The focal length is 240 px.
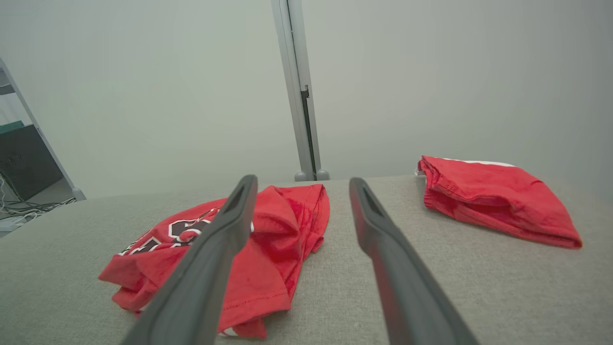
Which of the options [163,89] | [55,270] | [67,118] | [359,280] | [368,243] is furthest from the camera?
[67,118]

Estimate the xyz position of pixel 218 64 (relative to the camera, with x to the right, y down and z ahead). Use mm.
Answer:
(-232, -281, 628)

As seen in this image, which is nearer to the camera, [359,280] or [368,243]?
[368,243]

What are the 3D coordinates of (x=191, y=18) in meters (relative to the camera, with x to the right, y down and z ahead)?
(-0.290, -0.384, 0.589)

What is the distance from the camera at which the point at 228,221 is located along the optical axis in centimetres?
7.8

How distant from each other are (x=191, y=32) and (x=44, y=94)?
2.028 ft

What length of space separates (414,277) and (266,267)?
165 millimetres

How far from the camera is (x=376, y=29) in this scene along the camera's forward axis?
0.547 m

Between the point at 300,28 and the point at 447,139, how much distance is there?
1.578 ft

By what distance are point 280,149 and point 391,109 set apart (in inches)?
12.99

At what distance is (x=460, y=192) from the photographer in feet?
0.848

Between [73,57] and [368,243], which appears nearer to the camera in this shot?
[368,243]

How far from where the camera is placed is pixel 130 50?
649 mm

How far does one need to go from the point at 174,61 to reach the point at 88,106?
37.8 centimetres

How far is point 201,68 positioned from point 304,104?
299 millimetres

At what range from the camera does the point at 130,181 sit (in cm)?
86.2

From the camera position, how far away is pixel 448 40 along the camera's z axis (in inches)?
21.01

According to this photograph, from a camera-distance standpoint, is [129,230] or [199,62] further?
[199,62]

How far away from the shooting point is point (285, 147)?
0.705m

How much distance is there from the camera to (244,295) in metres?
0.175

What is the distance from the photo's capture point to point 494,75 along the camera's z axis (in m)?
0.548

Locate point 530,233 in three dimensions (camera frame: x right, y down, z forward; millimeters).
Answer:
(234, 68, 234)

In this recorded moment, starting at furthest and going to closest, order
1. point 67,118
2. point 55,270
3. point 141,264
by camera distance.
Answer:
point 67,118 → point 55,270 → point 141,264
